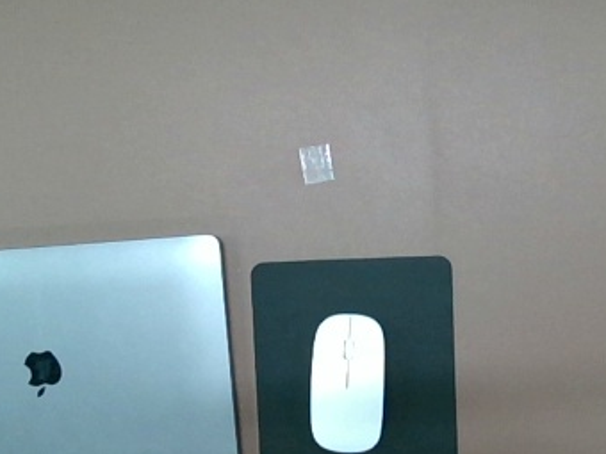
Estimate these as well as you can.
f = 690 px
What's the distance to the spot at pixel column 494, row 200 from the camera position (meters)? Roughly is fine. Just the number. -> 0.54
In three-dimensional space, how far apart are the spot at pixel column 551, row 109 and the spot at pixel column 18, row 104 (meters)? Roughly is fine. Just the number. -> 0.43
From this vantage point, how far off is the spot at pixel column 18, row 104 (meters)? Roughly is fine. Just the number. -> 0.59
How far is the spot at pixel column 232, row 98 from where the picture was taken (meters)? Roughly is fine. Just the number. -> 0.57
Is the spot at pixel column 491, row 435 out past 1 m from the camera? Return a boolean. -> false
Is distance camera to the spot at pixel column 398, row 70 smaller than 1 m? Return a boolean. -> true
